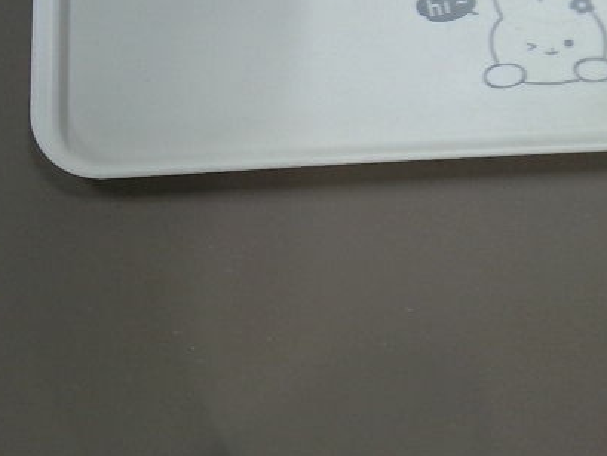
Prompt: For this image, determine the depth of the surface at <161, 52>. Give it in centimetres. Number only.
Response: 33.7

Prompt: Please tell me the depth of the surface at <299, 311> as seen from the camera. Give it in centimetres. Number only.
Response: 31.6

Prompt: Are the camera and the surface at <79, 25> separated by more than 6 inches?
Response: yes

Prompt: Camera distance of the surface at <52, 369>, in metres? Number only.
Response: 0.312

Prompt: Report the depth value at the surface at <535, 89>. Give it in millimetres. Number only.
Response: 332

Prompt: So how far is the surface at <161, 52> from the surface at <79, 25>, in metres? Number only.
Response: 0.045

